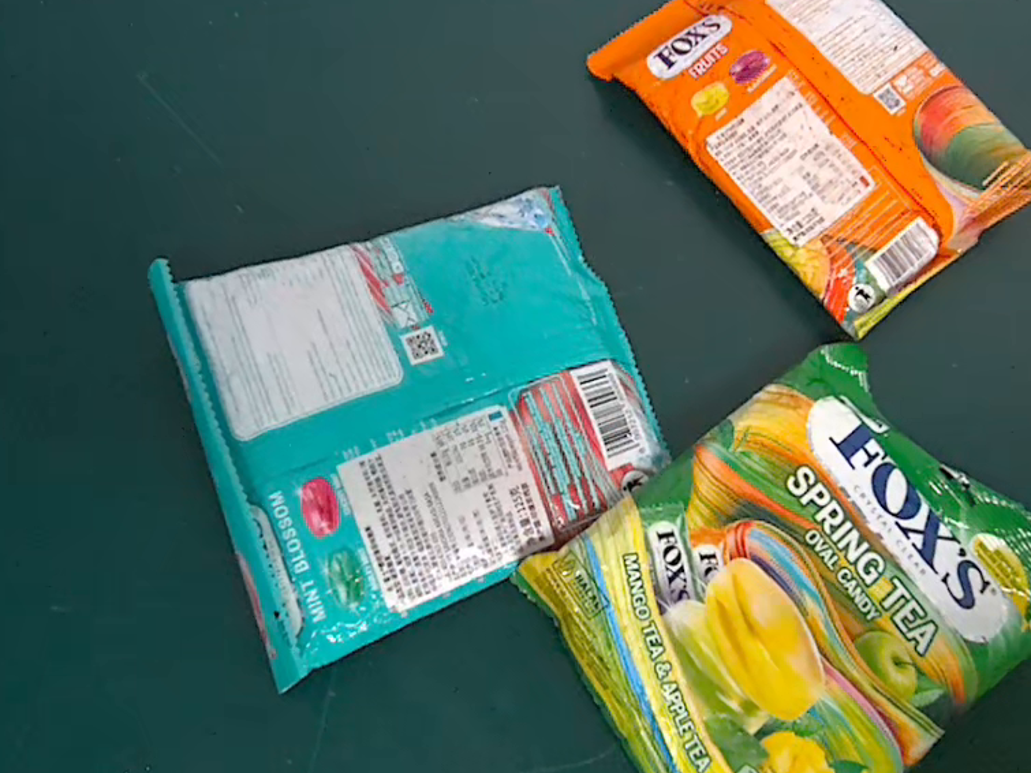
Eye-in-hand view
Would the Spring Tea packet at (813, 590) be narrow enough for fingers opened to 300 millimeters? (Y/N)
Y

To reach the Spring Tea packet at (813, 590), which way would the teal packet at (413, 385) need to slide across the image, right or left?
Right

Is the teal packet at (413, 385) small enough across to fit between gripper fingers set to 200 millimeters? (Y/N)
Y

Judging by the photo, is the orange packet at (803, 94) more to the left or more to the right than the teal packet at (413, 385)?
Right

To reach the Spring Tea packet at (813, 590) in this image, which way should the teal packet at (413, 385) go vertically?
Down

